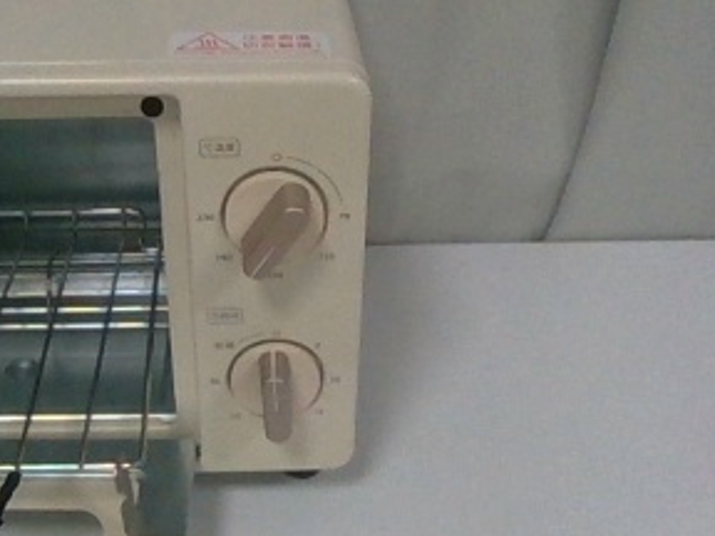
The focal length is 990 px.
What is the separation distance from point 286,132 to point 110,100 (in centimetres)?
5.8

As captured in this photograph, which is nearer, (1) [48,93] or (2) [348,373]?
(1) [48,93]

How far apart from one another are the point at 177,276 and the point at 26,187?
0.675 ft

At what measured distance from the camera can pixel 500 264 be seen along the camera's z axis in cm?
60.3

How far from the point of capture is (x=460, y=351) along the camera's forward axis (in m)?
0.53

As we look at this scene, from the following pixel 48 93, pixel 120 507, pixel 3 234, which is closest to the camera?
pixel 48 93

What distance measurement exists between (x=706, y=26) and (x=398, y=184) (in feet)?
0.60

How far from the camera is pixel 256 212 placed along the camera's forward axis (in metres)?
0.34

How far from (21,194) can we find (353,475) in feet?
0.76

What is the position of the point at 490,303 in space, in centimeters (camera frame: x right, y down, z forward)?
(7.3, 2.0, 57.0)

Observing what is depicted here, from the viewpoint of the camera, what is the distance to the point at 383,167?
57.4 centimetres

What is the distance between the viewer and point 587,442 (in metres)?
0.48

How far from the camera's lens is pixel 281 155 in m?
0.33

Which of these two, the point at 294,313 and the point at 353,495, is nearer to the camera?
the point at 294,313

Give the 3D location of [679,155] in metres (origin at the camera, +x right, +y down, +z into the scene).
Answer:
(0.180, -0.065, 0.577)

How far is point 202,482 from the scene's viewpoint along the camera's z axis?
0.44m

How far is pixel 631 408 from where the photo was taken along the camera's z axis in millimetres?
507

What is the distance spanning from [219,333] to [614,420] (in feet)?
0.74

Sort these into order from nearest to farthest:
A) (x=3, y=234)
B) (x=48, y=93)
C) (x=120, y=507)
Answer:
(x=48, y=93)
(x=120, y=507)
(x=3, y=234)

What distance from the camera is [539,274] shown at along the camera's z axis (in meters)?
0.60

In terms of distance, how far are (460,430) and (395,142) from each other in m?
0.17

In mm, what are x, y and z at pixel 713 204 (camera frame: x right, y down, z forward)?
(210, -39, 609)

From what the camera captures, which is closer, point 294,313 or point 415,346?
point 294,313
